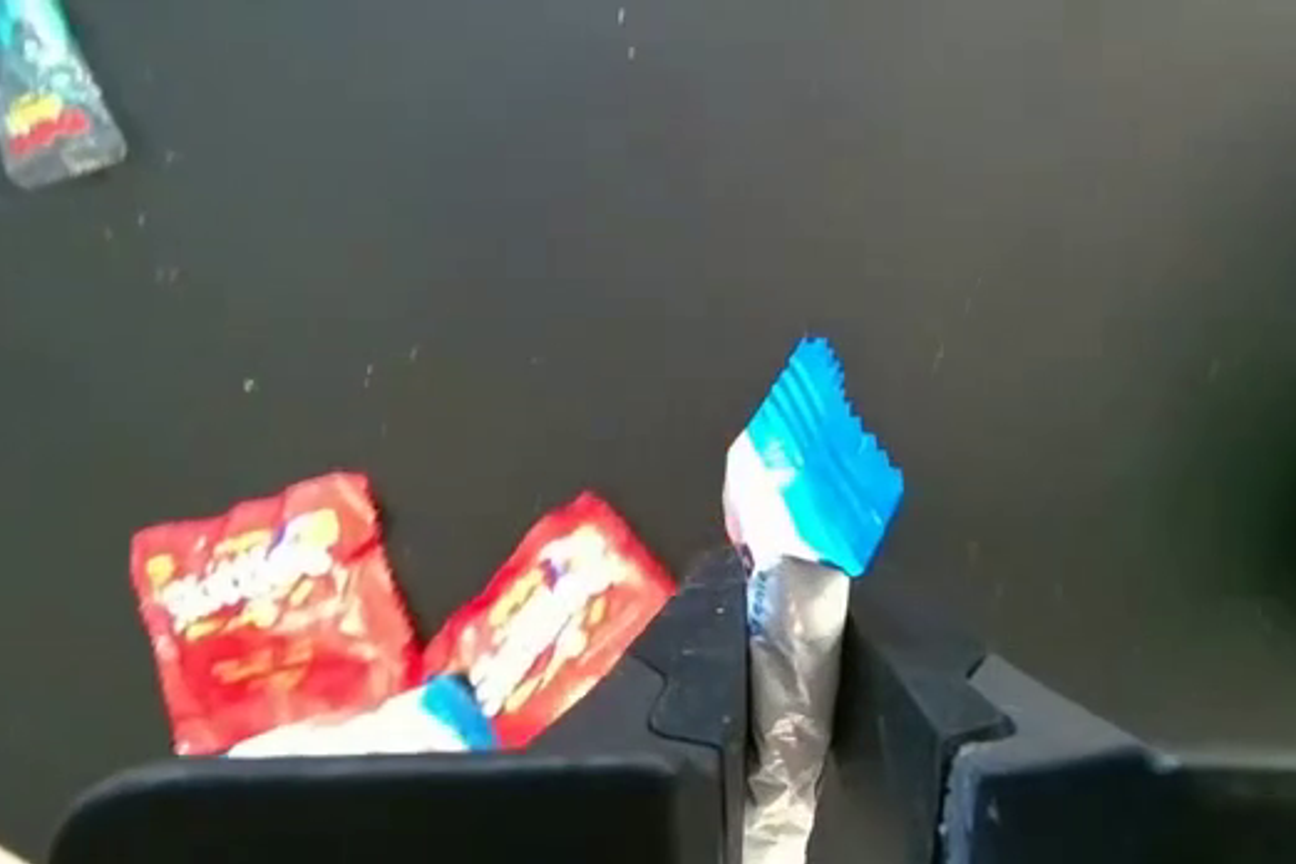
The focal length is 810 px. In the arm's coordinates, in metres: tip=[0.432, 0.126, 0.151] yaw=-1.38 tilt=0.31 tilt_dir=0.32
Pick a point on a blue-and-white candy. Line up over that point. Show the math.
Blue-and-white candy: at (810, 487)
Spot straight below the gripper: (773, 478)
Offset right in the picture ≈ 0.000 m
Offset up in the picture ≈ 0.015 m
Picture right, in the arm's axes = (cos(yaw), sin(yaw)) = (cos(-1.38), sin(-1.38)) = (0.190, -0.982)
Picture up, in the arm's axes = (-sin(yaw), cos(yaw)) = (0.982, 0.190)
Move = offset right × picture right + offset up × picture up = 0.000 × (0.190, -0.982) + 0.015 × (0.982, 0.190) = (0.015, 0.003) m
Goal = tip + move = (0.432, 0.126) + (0.015, 0.003) = (0.447, 0.129) m
Length of the move = √(0.015² + 0.003²) = 0.015 m
Lined up already (within 0.02 m)? 0.015 < 0.02, so yes
